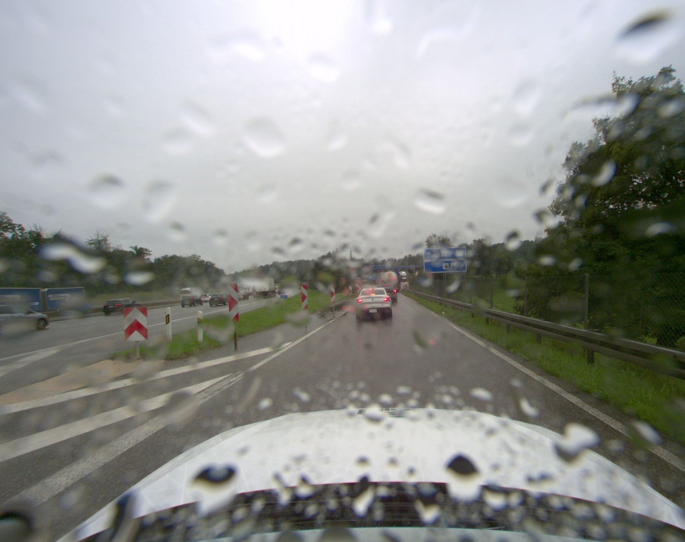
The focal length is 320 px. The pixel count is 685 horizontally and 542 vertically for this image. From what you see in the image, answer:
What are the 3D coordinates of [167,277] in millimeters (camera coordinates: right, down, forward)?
(-4042, 174, 8106)

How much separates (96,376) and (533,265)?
11.6 meters

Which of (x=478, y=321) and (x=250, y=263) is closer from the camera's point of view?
(x=250, y=263)

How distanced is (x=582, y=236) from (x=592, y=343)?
4.59m

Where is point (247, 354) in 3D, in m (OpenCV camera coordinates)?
(-2.26, 2.03, 8.09)

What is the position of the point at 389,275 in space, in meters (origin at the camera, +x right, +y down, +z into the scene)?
(7.52, 0.85, 49.46)

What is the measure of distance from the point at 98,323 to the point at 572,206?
12.4 meters

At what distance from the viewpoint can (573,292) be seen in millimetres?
7583

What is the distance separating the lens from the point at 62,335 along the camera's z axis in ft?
23.7

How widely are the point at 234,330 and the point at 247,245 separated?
17.0 ft

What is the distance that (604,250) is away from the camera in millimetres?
7518

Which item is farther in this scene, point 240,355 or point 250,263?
point 250,263

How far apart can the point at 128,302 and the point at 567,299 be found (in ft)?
35.1

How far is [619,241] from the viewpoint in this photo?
24.8 ft

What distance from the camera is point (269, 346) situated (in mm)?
8855

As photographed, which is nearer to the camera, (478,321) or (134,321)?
(134,321)

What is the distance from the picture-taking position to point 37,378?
21.1 ft

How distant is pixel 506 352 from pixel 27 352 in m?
12.8

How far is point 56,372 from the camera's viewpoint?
6917 millimetres

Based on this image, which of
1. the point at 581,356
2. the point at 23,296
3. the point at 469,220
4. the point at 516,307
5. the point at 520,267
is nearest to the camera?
the point at 581,356

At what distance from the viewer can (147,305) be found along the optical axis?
794cm

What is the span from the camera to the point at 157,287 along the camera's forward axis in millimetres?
7987

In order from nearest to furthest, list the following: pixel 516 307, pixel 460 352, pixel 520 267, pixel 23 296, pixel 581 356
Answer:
pixel 581 356
pixel 460 352
pixel 520 267
pixel 516 307
pixel 23 296
